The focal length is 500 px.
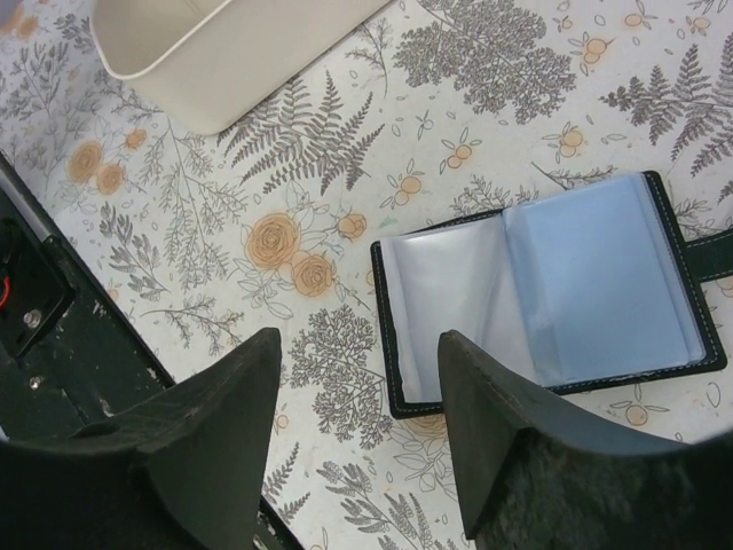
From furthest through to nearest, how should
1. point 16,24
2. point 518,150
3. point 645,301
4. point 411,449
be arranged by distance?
point 16,24, point 518,150, point 411,449, point 645,301

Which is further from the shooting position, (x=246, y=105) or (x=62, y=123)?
(x=62, y=123)

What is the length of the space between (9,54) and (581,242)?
23.35 inches

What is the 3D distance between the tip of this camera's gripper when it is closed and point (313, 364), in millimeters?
153

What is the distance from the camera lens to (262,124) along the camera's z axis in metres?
0.362

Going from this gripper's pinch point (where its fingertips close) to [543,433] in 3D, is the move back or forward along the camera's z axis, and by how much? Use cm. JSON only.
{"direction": "back", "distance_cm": 7.6}

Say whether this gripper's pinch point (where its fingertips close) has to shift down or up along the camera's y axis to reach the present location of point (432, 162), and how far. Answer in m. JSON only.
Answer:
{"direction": "up", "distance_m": 0.089}

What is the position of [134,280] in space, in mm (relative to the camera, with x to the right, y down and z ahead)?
(-173, 4, 365)

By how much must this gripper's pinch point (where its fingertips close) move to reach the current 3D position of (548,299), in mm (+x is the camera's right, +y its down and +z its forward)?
(94, -8, 101)

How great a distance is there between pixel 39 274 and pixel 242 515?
1.217 ft

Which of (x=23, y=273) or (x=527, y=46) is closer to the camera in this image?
(x=527, y=46)

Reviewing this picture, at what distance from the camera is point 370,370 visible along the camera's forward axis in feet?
0.928

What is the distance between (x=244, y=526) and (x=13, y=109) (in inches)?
21.50

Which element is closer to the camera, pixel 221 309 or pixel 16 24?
pixel 221 309

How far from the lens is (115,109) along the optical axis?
428mm

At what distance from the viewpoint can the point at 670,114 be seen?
10.39 inches

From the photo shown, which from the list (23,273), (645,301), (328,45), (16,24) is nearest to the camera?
(645,301)

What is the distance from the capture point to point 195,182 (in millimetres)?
370

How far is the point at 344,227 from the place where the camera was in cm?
31.4

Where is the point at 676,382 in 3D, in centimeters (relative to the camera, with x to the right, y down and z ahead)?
(14.4, 5.0, 23.0)

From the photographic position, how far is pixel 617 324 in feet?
0.763

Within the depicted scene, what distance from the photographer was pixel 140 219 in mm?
380

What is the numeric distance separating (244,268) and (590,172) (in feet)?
0.719

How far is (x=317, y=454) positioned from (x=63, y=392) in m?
0.207

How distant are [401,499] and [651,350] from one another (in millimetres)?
143

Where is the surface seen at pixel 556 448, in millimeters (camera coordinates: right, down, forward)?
(24, 22, 63)

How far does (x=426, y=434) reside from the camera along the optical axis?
10.32 inches
